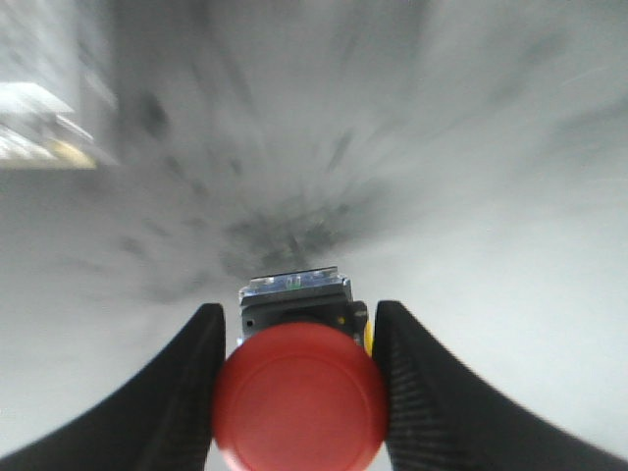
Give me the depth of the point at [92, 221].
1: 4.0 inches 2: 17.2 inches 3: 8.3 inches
3
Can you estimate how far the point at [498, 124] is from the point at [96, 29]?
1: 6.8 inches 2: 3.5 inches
1
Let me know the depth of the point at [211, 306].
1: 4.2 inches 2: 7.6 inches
1
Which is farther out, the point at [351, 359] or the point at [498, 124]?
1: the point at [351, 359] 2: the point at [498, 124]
2
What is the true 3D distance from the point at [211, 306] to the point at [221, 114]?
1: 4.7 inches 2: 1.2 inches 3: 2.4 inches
1
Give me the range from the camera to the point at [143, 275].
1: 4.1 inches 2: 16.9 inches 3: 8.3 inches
3
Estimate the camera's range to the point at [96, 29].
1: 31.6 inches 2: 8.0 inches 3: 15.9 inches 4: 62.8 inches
2
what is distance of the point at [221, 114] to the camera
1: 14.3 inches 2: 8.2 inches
2
